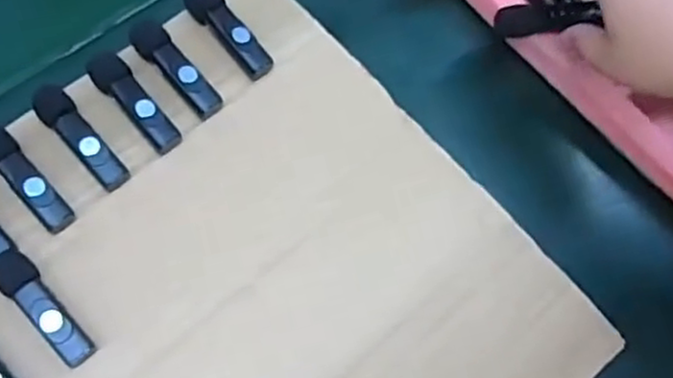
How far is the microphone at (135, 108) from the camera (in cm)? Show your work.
Edge pixels: (95, 57), (177, 145)
Actual size parallel to the image plane ≈ 6.5 cm
Size in pixels = √((177 - 95)² + (145 - 57)²) = 120 px
Focal length ≈ 700 px
Depth = focal length · actual size / size in pixels = 700 · 6.5 / 120 = 37.9 cm
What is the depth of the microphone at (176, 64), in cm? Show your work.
Edge pixels: (136, 25), (219, 110)
Actual size parallel to the image plane ≈ 6.5 cm
Size in pixels = √((219 - 136)² + (110 - 25)²) = 119 px
Depth = focal length · actual size / size in pixels = 700 · 6.5 / 119 = 38.2 cm
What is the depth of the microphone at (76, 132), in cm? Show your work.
Edge pixels: (39, 89), (120, 185)
Actual size parallel to the image plane ≈ 6.6 cm
Size in pixels = √((120 - 39)² + (185 - 89)²) = 126 px
Depth = focal length · actual size / size in pixels = 700 · 6.6 / 126 = 36.7 cm
